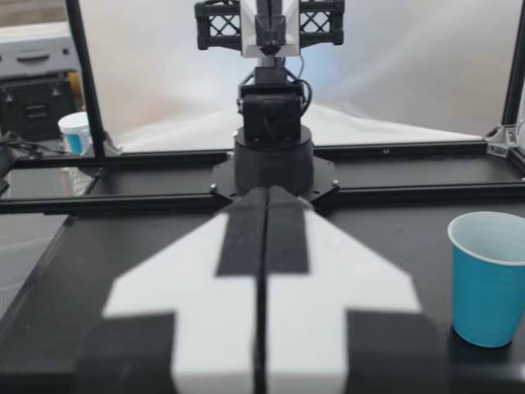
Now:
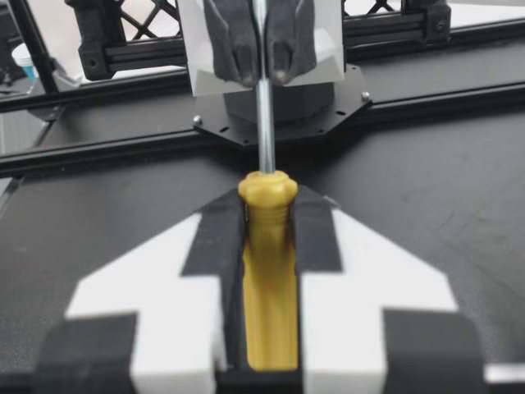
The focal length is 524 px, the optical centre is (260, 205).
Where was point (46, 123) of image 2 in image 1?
[93, 179]
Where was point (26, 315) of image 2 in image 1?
[89, 301]
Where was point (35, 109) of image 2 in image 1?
[84, 167]
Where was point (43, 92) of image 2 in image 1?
[92, 155]
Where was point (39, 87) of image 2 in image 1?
[91, 151]
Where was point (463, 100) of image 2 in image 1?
[403, 193]
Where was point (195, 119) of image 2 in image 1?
[212, 186]
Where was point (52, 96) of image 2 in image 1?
[99, 159]
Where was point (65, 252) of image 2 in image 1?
[114, 266]
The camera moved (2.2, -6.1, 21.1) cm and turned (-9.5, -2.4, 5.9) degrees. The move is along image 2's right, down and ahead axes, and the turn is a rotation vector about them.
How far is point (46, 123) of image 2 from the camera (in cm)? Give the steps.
Same point in image 1: (93, 179)
Lens distortion: small
Corrected for the turn = (93, 179) rotated by (9.5, 2.4, -5.9) degrees = (108, 108)
Parallax in x = 108 − 46 = 62 px
Pixels from centre = 108 − 260 = -152 px
Depth = (focal length × move right − pixels from centre × move ahead) / parallax = (524 × 2.2 − (-152) × 21.1) / 62 = (1152.8 − (-3207.2)) / 62 = 4360 / 62 = 70.3 cm
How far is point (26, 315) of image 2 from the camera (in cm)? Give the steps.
Same point in image 1: (89, 301)
Lens distortion: small
Corrected for the turn = (89, 301) rotated by (9.5, 2.4, -5.9) degrees = (122, 228)
Parallax in x = 122 − 26 = 96 px
Pixels from centre = 122 − 260 = -138 px
Depth = (focal length × move right − pixels from centre × move ahead) / parallax = (524 × 2.2 − (-138) × 21.1) / 96 = (1152.8 − (-2911.8)) / 96 = 4064.6 / 96 = 42.3 cm
